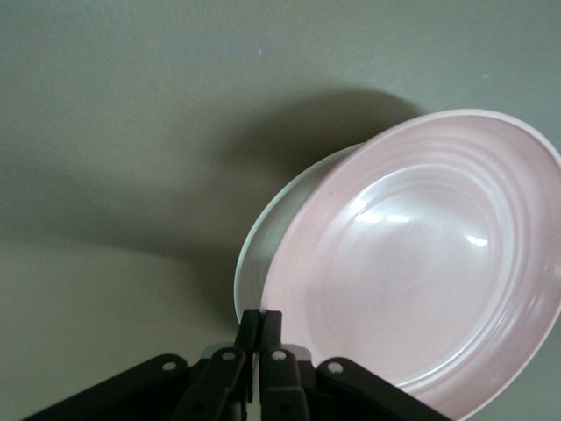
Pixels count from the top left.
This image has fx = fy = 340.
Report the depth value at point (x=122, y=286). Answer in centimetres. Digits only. 22.2
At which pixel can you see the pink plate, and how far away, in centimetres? (x=422, y=263), 21.0 cm
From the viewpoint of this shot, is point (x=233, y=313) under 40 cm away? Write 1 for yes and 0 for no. 1
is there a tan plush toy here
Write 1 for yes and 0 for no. 0
